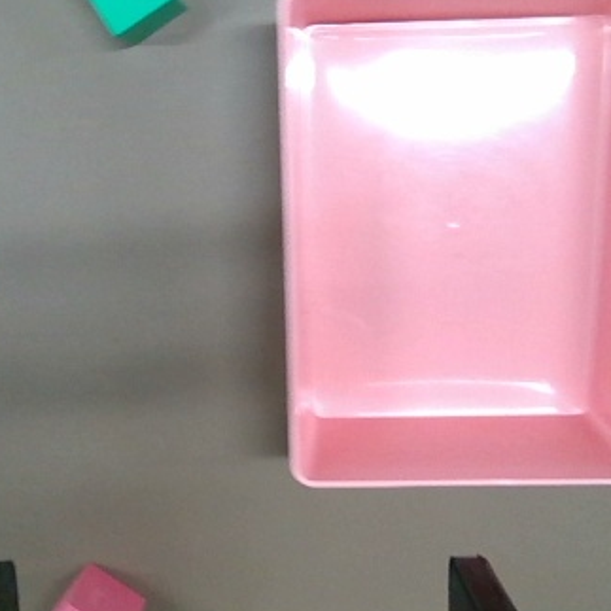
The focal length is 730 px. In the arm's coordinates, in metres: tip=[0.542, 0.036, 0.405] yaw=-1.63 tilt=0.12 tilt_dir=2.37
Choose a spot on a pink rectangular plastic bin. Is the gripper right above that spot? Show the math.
Pink rectangular plastic bin: pixel (487, 127)
Where the gripper would land: (305, 269)
Error right in the image ≈ 0.133 m
Error up in the image ≈ 0.104 m
Image right, in the arm's axes = (cos(yaw), sin(yaw)) = (cos(-1.63), sin(-1.63)) = (-0.059, -0.998)
Image up, in the arm's axes = (-sin(yaw), cos(yaw)) = (0.998, -0.059)
Move = error right × image right + error up × image up = 0.133 × (-0.059, -0.998) + 0.104 × (0.998, -0.059) = (0.096, -0.139) m
New position = tip + move = (0.542, 0.036) + (0.096, -0.139) = (0.638, -0.103) m
Length of the move = √(0.096² + (-0.139)²) = 0.169 m
Lined up (within 0.02 m)? 0.169 ≥ 0.02, so no
